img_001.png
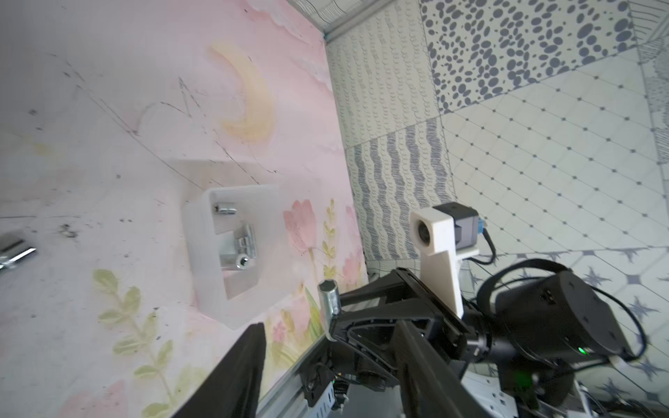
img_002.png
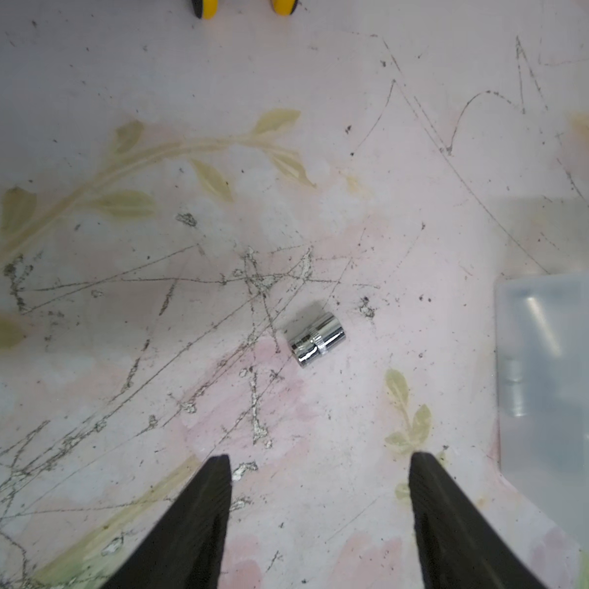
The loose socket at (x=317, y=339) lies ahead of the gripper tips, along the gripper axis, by 8.2cm.
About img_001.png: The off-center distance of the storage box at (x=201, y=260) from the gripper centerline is 14.7cm to the left.
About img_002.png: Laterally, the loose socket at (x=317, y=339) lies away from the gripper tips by 0.1cm to the left.
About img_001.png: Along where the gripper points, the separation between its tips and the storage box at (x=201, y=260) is 15.1cm.
